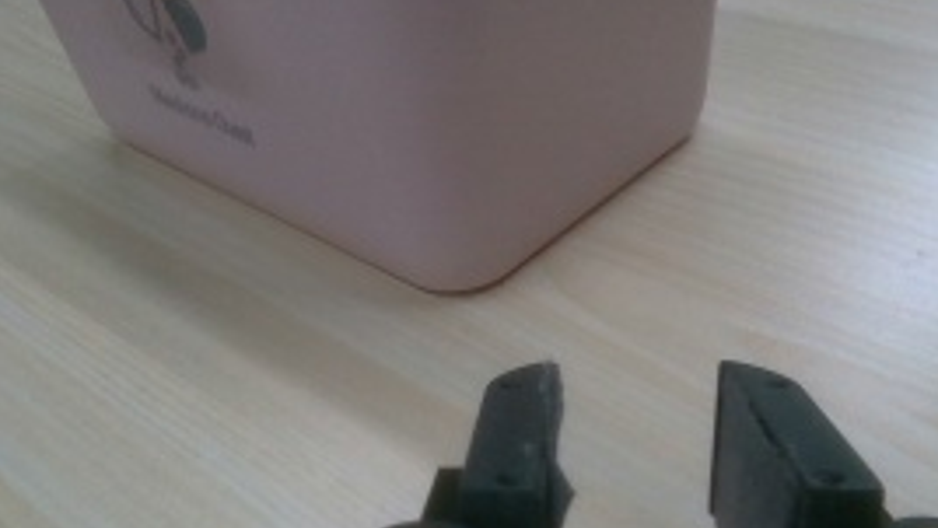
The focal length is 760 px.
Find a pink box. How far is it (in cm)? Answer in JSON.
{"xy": [425, 99], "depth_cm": 18.7}
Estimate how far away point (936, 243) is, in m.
0.235
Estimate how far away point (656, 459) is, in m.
0.178
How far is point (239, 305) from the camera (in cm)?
23.0
